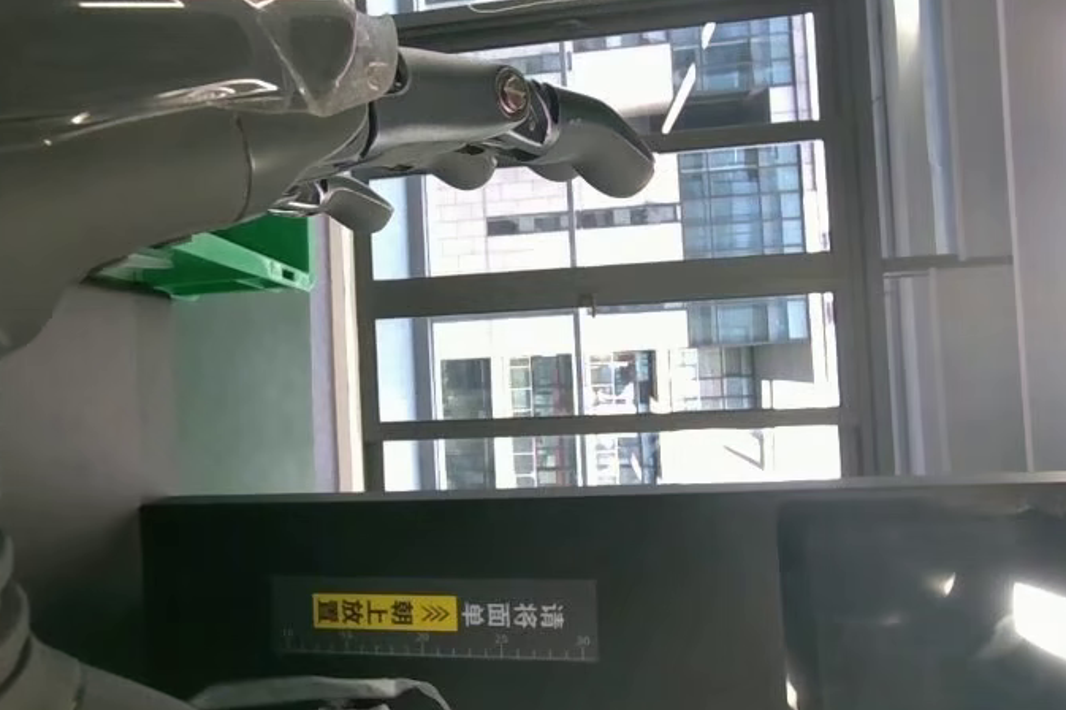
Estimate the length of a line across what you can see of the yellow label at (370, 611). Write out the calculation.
Real span ≈ 8.5 cm
Edges: (314, 610), (459, 613)
Apparent span = √((459 - 314)² + (613 - 610)²) = 145 px
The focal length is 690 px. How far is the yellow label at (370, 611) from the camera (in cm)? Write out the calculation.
Depth = focal length × real span / apparent span = 690 × 8.5 / 145 = 40.4 cm
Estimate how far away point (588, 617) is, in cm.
35.9
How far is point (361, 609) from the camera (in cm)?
38.4
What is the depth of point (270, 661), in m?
0.397
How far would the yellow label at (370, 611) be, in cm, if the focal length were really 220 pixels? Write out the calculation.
Depth = focal length × real span / apparent span = 220 × 8.5 / 145 = 12.9 cm
